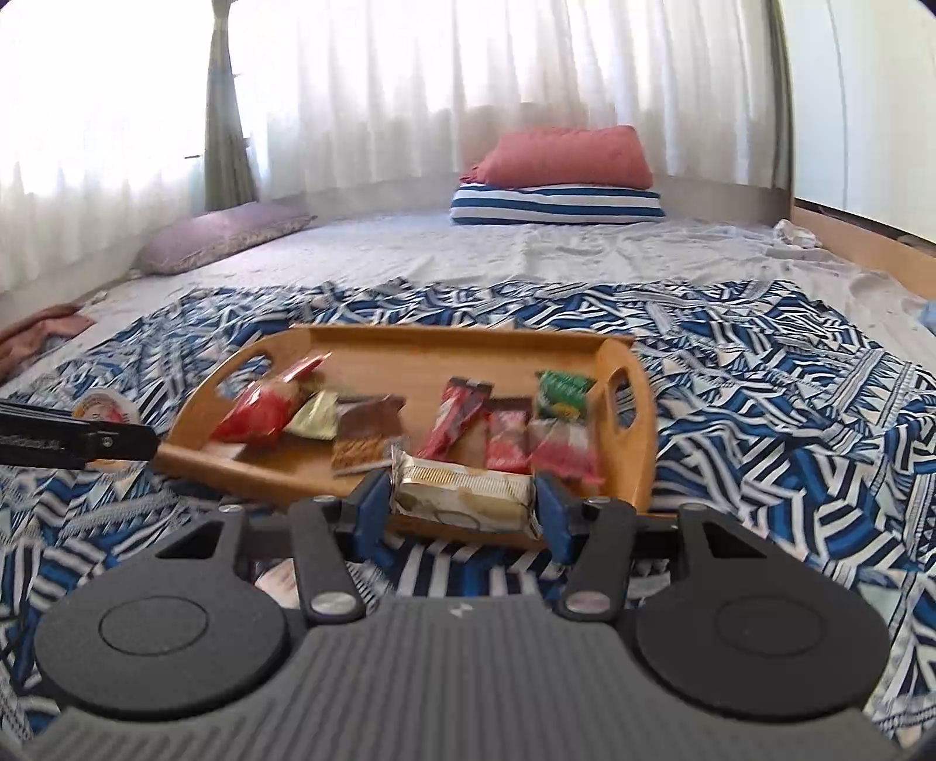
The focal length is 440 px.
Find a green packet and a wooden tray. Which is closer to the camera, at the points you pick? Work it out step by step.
Green packet: at (563, 392), depth ≈ 31.4 cm
Wooden tray: at (410, 360), depth ≈ 42.7 cm
Comparison: 31.4 < 42.7
Answer: green packet
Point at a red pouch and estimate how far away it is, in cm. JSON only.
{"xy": [268, 403], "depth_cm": 30.1}
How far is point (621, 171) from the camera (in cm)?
115.5
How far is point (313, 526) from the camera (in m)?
0.080
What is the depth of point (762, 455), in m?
0.261
